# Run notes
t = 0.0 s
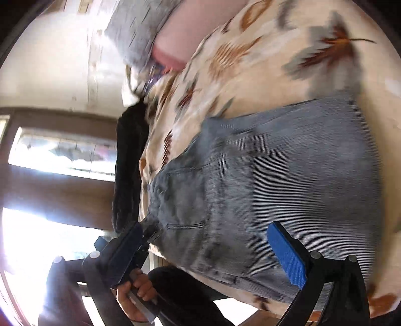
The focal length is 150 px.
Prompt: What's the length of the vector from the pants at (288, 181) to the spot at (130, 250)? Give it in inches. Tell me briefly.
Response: 5.5 inches

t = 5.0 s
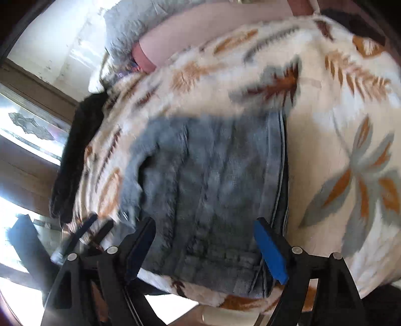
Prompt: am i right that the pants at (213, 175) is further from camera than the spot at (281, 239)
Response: yes

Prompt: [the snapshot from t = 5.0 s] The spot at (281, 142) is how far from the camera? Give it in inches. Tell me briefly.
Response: 5.4 inches.

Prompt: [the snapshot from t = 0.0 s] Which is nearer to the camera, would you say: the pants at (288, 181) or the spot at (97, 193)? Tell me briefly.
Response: Closer: the pants at (288, 181)

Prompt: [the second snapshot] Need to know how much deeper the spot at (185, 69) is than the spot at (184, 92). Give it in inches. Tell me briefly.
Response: by 2.0 inches

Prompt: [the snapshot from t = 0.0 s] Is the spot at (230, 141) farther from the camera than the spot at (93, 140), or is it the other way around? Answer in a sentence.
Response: That's the spot at (93, 140).

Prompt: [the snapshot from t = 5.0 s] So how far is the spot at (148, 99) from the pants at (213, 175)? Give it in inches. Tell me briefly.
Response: About 14.6 inches.

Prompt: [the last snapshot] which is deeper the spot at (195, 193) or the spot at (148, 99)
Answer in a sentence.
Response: The spot at (148, 99) sits farther back.

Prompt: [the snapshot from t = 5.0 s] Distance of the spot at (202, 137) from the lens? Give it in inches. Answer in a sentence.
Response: I'd estimate 7.1 inches.

